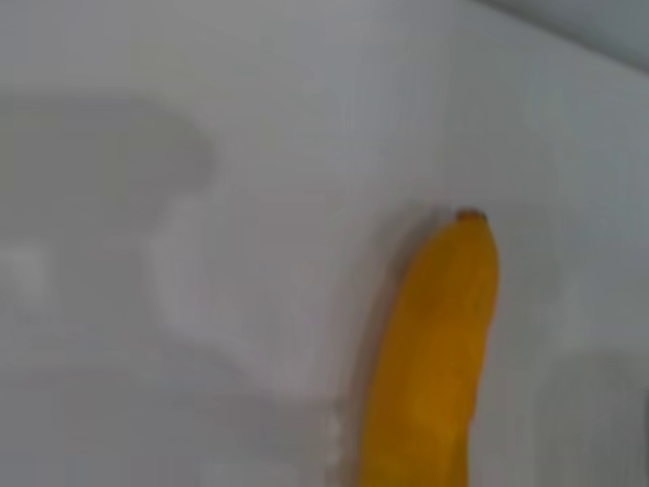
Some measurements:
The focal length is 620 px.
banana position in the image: [436, 355]
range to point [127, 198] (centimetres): 24.2
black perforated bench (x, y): not in view
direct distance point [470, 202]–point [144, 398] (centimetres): 19.2
